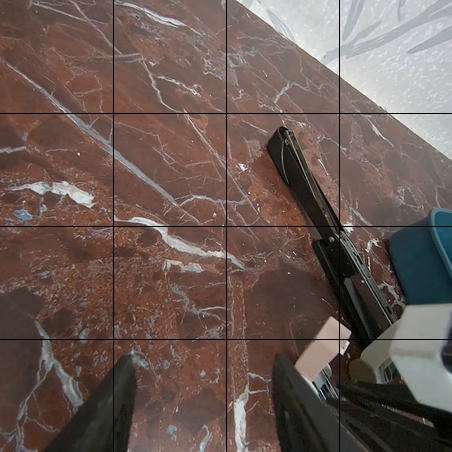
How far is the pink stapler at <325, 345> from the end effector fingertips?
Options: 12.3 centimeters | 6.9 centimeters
12.3 centimeters
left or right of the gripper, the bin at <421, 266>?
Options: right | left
right
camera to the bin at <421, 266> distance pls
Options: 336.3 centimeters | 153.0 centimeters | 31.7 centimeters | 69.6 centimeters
31.7 centimeters
